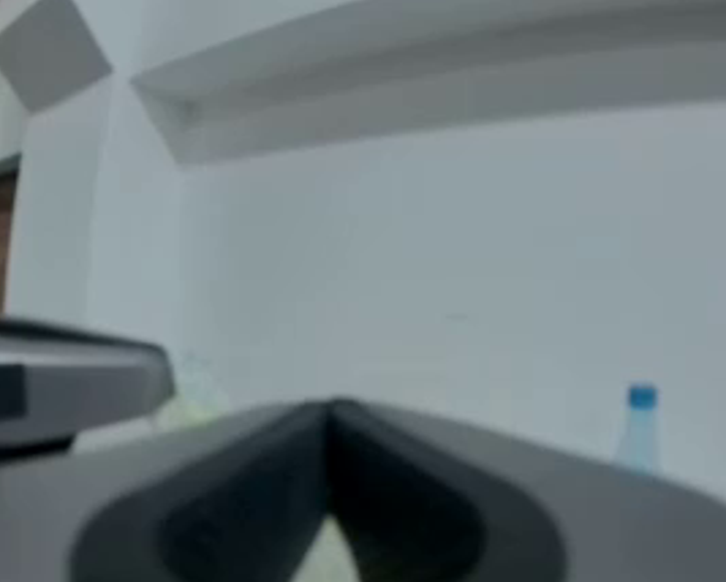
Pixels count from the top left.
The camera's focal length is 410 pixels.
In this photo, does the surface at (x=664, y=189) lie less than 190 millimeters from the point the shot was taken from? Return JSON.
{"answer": false}
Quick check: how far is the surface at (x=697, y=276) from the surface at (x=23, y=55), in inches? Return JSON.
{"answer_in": 49.7}
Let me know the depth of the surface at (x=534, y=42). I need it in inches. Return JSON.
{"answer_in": 20.1}
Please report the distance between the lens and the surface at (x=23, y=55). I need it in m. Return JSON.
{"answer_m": 0.610}
